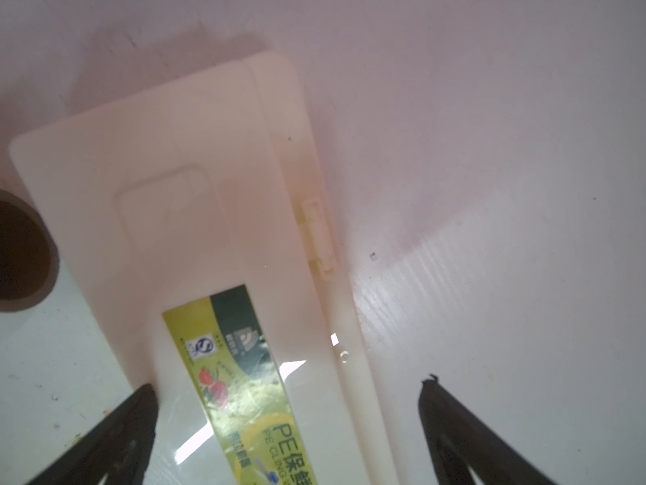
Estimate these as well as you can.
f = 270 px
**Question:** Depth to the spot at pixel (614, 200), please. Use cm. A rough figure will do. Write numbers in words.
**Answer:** fifteen centimetres

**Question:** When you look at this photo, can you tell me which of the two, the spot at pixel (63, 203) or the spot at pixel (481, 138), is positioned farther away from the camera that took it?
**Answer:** the spot at pixel (481, 138)

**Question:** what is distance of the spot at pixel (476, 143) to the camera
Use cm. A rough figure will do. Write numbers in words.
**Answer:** thirteen centimetres

